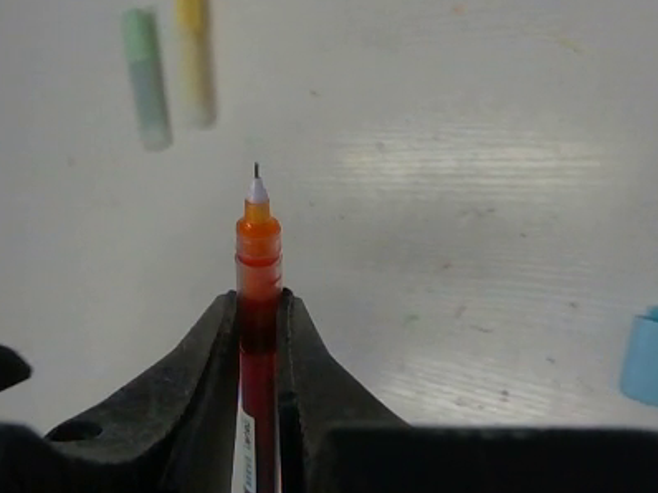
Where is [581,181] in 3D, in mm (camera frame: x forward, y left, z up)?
(348, -131, 34)

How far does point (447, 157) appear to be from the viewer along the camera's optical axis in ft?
1.275

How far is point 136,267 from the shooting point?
0.543 meters

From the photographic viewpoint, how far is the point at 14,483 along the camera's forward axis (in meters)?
0.032

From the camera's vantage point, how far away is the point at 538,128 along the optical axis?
360 mm

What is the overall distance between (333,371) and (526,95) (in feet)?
0.991

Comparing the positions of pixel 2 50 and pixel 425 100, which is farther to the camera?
pixel 2 50

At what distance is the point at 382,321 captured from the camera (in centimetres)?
41.4

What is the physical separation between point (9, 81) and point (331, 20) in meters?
0.404

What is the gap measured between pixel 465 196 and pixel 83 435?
33.3cm

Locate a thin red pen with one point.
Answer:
(260, 333)

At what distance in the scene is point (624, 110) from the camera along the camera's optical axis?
33.6 cm

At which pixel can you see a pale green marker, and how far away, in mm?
(146,75), 520 mm

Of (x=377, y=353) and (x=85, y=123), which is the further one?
(x=85, y=123)

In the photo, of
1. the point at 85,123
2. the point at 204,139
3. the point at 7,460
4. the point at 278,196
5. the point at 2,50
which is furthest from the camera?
the point at 2,50

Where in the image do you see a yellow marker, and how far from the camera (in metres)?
(190,27), 0.488 metres

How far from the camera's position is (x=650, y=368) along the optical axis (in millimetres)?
319

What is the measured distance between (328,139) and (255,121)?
66 mm

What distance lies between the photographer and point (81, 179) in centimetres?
58.4

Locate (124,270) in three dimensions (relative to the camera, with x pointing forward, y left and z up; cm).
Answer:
(55.2, 17.6, -2.1)
